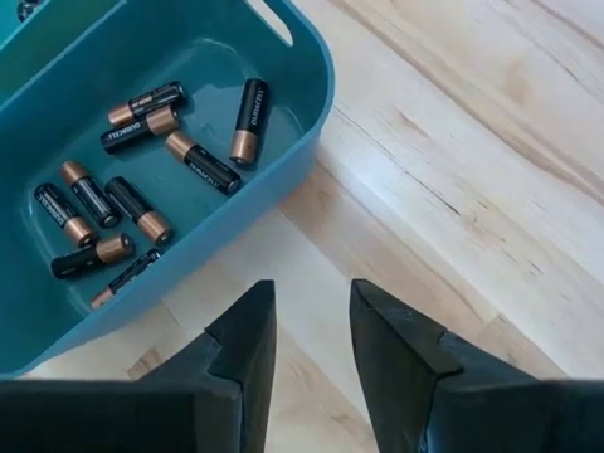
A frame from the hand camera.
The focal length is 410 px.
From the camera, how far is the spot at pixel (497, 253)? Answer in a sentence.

The distance between the lens and the spot at pixel (497, 253) is 0.218 m.

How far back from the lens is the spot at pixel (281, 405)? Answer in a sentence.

Seen from the camera, the spot at pixel (281, 405) lies at a depth of 0.218 m.

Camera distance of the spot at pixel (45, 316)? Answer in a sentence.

Seen from the camera, the spot at pixel (45, 316) lies at a depth of 0.218 m.

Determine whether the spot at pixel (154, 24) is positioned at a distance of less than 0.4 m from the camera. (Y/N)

Y

